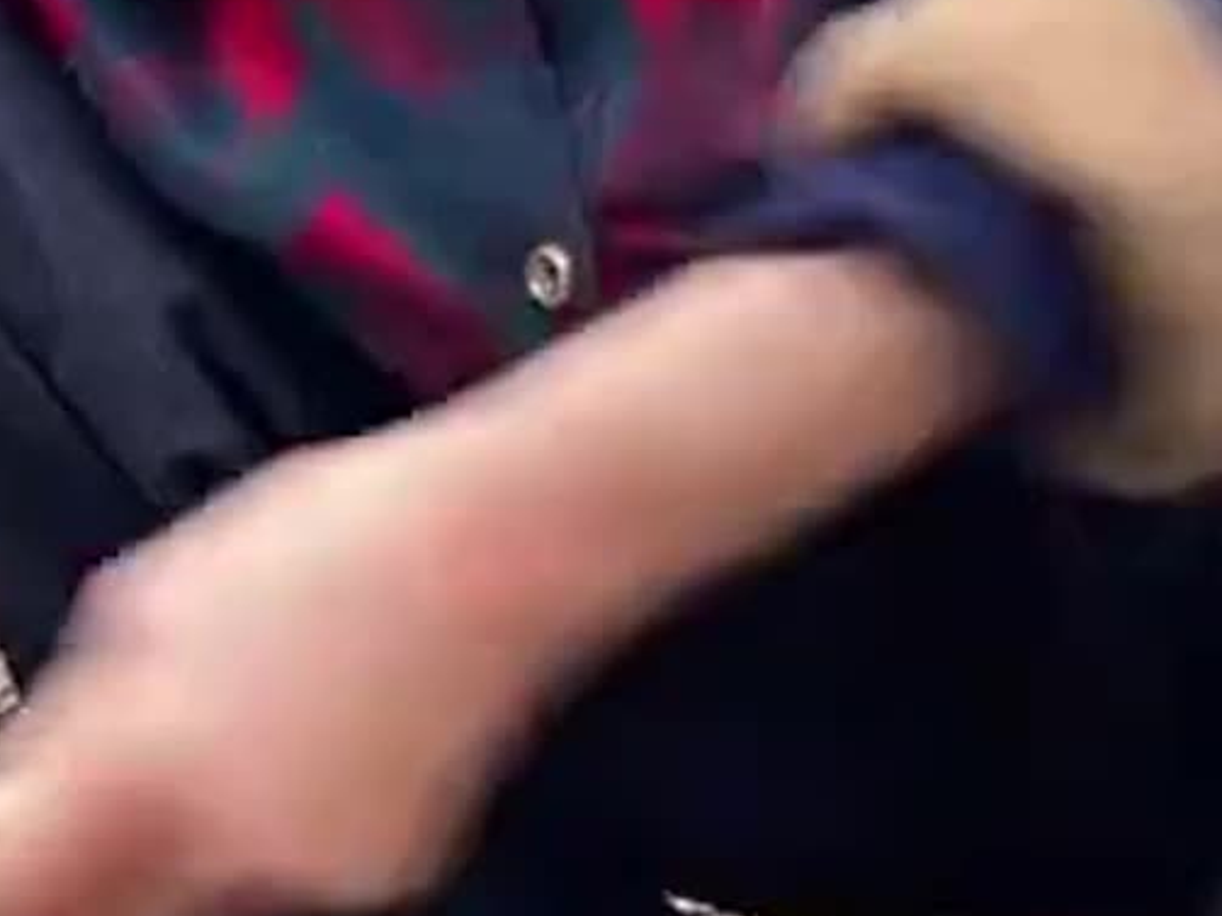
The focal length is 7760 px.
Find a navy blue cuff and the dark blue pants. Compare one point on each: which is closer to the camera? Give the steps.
Navy blue cuff: pixel (955, 253), depth ≈ 173.2 cm
Dark blue pants: pixel (895, 654), depth ≈ 238.5 cm
Depths: 173.2 < 238.5
Closer to the camera: navy blue cuff
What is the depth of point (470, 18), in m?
2.319
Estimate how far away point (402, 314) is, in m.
2.362
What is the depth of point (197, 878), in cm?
166.6
